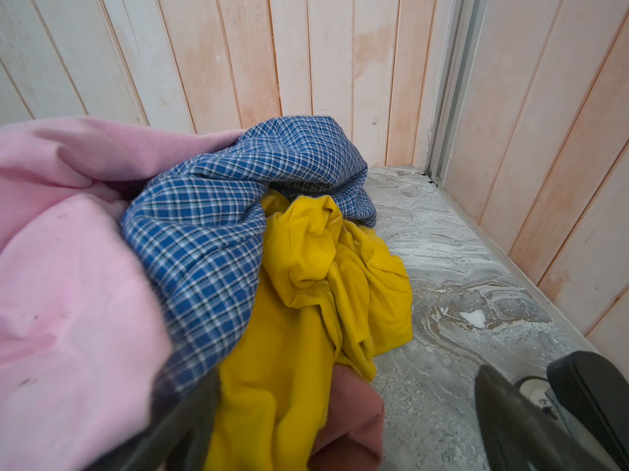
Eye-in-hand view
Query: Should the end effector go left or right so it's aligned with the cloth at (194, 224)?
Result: Left, that's it.
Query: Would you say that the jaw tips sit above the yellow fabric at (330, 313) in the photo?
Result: No.
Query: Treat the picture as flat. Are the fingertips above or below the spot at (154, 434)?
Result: In the picture, the fingertips are above the spot at (154, 434).
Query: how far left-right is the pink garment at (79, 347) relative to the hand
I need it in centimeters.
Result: For the pink garment at (79, 347): 8.2 centimeters left.
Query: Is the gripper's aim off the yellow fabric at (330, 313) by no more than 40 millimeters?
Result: yes
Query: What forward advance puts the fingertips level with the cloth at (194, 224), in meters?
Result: 0.048 meters more.
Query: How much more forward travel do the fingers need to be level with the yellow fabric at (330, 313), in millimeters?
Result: 60 millimeters ahead.
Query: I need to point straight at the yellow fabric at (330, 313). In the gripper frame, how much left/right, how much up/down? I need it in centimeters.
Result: Shift 0.9 centimeters left and 2.6 centimeters down.
